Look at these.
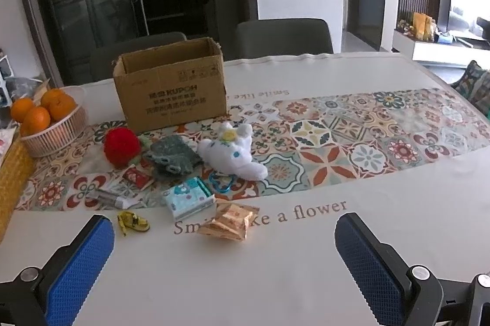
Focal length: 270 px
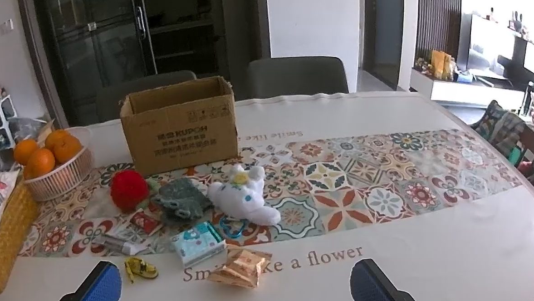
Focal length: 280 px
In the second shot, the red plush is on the left.
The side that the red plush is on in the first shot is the left.
